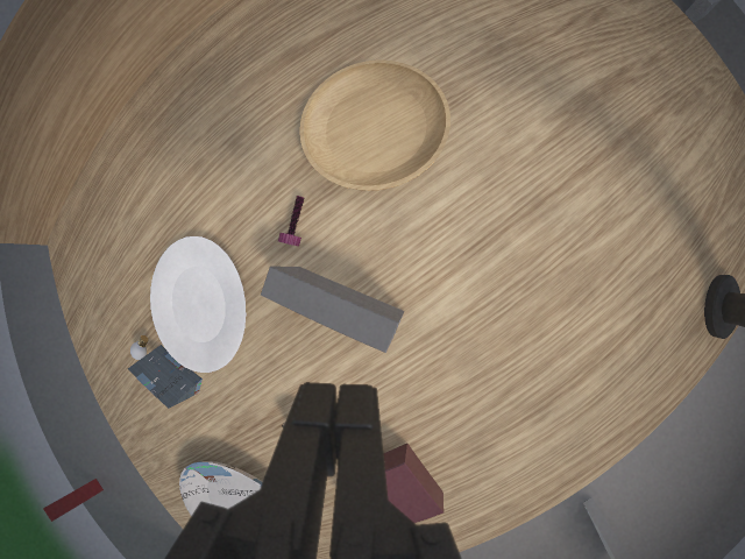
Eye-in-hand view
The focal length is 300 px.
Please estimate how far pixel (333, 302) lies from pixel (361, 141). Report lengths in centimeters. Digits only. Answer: 18
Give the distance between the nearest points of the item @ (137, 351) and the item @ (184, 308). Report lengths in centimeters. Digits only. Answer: 3
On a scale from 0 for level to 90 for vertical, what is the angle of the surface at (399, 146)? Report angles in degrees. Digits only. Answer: 0
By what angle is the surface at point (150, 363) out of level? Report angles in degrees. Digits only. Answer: 67
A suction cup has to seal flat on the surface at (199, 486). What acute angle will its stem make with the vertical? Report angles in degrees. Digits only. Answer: 30
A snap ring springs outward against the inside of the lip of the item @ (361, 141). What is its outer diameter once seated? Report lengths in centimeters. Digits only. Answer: 15
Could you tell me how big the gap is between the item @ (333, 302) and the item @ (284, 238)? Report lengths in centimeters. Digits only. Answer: 2
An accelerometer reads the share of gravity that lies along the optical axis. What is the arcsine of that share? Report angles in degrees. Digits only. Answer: 80
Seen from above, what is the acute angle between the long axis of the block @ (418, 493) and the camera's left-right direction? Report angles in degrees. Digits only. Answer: 57
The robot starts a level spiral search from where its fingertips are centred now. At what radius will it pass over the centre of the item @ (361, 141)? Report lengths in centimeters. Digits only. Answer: 21
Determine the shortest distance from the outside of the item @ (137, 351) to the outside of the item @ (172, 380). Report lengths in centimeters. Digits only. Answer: 2
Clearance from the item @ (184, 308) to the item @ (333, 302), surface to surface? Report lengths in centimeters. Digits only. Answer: 5
